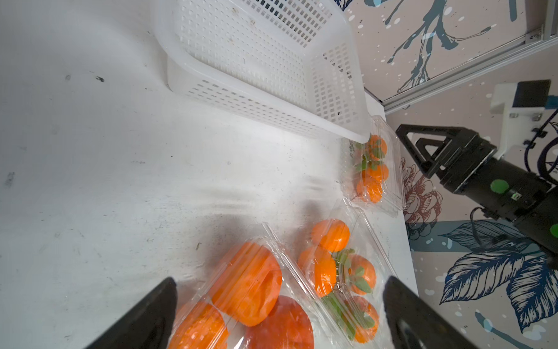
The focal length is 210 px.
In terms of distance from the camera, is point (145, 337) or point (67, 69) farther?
point (67, 69)

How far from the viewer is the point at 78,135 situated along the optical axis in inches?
7.51

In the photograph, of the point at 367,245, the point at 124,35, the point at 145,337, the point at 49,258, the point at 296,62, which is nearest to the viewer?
the point at 145,337

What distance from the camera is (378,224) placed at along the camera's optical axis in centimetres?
55.5

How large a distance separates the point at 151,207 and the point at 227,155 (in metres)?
0.111

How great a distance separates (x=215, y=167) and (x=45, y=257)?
16.4 cm

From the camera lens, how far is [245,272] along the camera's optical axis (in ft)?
0.688

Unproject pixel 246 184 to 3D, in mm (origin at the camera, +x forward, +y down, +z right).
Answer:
(304, 13, -47)

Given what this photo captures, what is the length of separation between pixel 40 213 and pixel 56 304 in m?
0.067

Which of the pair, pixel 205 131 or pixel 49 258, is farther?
pixel 205 131

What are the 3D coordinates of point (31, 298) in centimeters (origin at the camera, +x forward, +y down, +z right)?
(15.7, 8.5, -18.3)

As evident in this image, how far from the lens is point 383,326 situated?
47.1 cm

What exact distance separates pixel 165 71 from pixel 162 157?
104 mm

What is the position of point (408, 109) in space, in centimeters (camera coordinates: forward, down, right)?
(78.2, -22.9, 48.6)

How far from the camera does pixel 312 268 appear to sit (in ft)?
0.919

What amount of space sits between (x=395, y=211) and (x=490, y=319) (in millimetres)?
330

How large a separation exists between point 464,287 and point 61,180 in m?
0.882

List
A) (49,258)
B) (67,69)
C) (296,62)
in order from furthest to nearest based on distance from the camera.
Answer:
(296,62), (67,69), (49,258)

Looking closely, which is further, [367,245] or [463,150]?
[367,245]

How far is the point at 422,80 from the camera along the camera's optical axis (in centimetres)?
71.6

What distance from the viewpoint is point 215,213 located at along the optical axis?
0.265 meters

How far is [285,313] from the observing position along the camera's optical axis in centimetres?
23.3

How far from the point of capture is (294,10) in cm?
38.2
